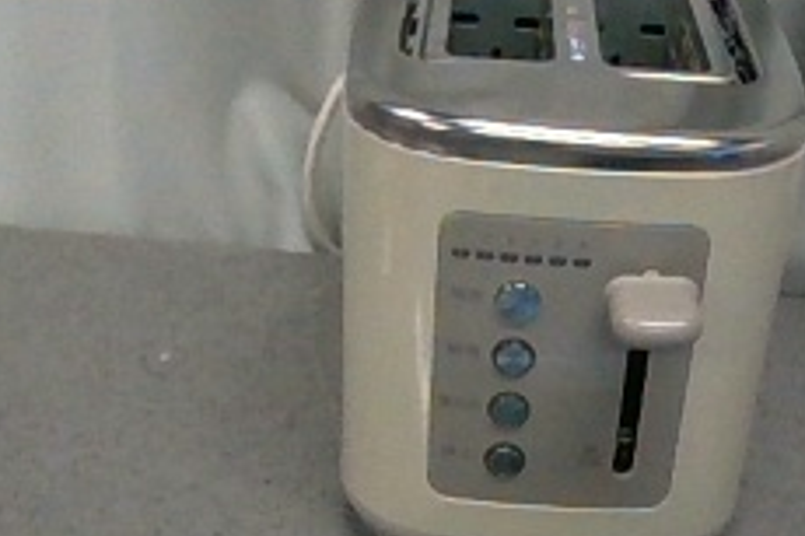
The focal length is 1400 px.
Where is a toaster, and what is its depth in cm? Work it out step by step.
Position in the image: (635, 117)
Edges: (346, 232), (783, 257)
Apparent span = √((783 - 346)² + (257 - 232)²) = 438 px
Physical span ≈ 14.1 cm
Distance = focal length · physical span / apparent span = 1400 · 14.1 / 438 = 45.1 cm
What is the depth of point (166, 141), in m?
0.717
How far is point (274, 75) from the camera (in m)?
0.711
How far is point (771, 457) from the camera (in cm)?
60.2
